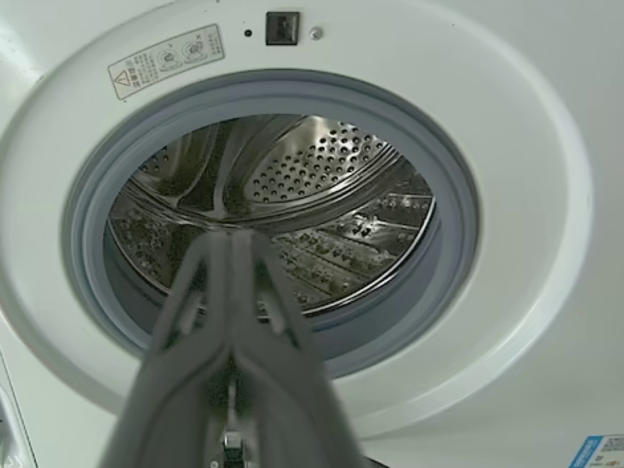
- How far from the camera would you say point x=467, y=337 is?
[A] 119.8 centimetres [B] 64.0 centimetres
- [B]
- Need depth of point x=623, y=151 from the camera.
[A] 76.9 centimetres [B] 50.0 centimetres
- [B]
- Which one is more in the foreground, point x=25, y=113 or point x=620, y=158?
[A] point x=25, y=113 [B] point x=620, y=158
- [A]
- Need the farther of point x=68, y=362 and point x=530, y=40 from the camera.
[A] point x=530, y=40 [B] point x=68, y=362
- [B]
- Would you say point x=622, y=264 sits under 45 centimetres away from the camera?
[A] Yes [B] No
- [B]
- distance point x=530, y=40 and point x=622, y=264
[A] 2.3 centimetres [B] 23.4 centimetres [C] 5.0 centimetres [D] 10.8 centimetres
- [B]
